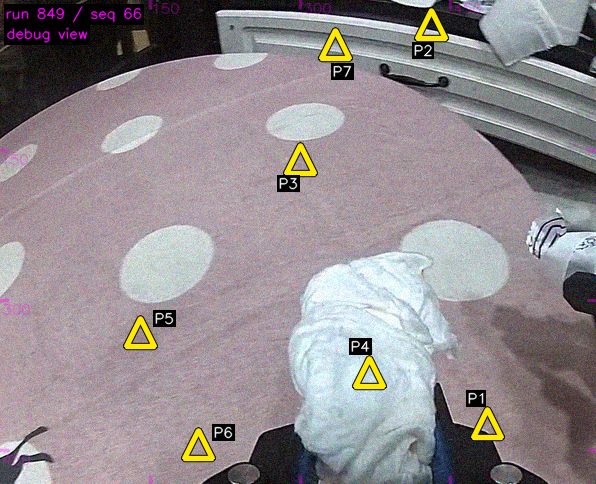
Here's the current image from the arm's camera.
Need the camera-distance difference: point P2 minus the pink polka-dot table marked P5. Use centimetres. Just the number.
27.7

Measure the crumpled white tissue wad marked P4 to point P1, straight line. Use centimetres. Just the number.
12.6

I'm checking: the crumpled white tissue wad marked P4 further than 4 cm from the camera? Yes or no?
yes

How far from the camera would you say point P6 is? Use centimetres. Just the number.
18.8

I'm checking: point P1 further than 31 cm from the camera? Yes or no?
no

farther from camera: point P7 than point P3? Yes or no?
yes

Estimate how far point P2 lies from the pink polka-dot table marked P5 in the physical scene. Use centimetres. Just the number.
53.6

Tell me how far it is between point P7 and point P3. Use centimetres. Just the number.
38.0

